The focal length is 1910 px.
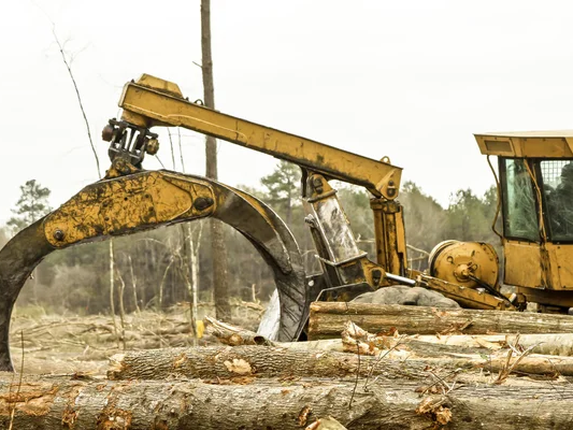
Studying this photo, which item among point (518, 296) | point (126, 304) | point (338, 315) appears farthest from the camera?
point (126, 304)

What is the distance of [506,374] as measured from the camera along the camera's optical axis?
12.9m

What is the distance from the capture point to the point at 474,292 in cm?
1990

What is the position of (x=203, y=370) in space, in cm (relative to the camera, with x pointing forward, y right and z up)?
(1395, -60, -113)

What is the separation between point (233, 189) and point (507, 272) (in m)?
3.79

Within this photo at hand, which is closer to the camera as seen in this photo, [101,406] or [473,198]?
[101,406]

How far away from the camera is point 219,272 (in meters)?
28.2

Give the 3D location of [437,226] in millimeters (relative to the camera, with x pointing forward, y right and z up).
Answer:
(46320, 3650, -274)

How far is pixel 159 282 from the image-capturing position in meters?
48.0

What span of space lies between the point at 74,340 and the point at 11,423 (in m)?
18.3

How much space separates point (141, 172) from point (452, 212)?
29.2 meters

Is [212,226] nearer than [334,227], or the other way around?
[334,227]

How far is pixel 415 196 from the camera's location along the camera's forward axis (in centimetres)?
4758

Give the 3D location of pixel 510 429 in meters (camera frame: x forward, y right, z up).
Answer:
(11.62, 1.36, -1.30)

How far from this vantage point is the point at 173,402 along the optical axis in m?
12.5

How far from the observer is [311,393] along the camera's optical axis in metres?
12.2

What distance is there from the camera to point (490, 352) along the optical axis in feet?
48.6

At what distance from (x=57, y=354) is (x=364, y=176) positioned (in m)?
9.84

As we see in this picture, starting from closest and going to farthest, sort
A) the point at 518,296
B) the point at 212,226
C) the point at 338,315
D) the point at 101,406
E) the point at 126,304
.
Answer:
the point at 101,406
the point at 338,315
the point at 518,296
the point at 212,226
the point at 126,304

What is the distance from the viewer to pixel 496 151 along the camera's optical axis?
808 inches

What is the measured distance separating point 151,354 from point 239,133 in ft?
17.5

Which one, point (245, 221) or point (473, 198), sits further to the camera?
point (473, 198)

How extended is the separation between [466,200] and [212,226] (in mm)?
19136
